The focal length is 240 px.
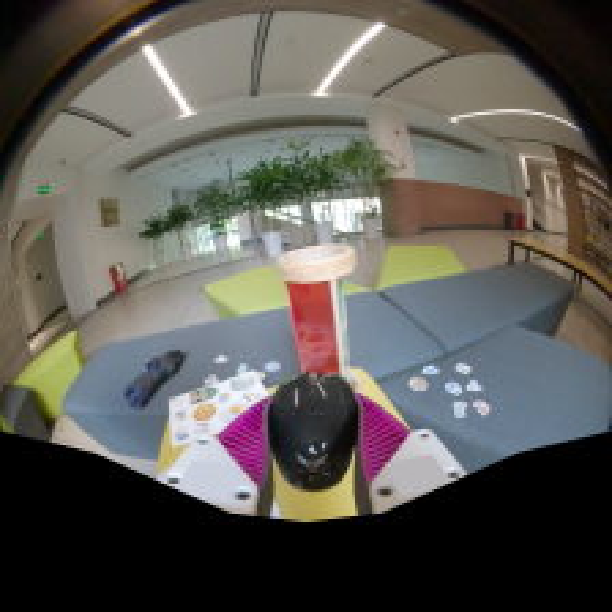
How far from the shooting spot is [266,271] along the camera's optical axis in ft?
4.60

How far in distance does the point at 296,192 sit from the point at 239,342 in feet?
11.22

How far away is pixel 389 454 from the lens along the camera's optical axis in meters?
0.08

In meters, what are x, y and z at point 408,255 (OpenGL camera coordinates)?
(0.631, 0.309, -1.364)

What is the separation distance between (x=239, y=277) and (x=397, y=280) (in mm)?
906

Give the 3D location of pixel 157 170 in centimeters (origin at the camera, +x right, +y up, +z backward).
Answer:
(-387.1, 349.3, -451.4)

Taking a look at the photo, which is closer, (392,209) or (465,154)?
(392,209)

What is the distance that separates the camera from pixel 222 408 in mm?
399

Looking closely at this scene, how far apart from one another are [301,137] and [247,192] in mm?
2812

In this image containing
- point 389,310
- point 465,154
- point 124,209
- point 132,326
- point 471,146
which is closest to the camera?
point 389,310

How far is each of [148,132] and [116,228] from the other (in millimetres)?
2319

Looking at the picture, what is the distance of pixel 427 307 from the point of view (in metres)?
0.73

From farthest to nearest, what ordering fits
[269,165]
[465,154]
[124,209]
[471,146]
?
[465,154]
[471,146]
[124,209]
[269,165]

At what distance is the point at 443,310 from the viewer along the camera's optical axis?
700 millimetres

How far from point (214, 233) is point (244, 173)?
229.7 cm

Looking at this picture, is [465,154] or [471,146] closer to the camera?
[471,146]

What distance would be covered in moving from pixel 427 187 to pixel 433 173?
1.63 meters

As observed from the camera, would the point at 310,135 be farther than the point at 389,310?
Yes

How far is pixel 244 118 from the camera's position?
3.53 m

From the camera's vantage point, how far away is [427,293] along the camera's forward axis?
831 mm

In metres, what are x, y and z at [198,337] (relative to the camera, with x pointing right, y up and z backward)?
(-0.379, -0.112, -0.774)

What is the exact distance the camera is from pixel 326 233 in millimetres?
3880

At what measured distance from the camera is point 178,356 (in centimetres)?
61.3
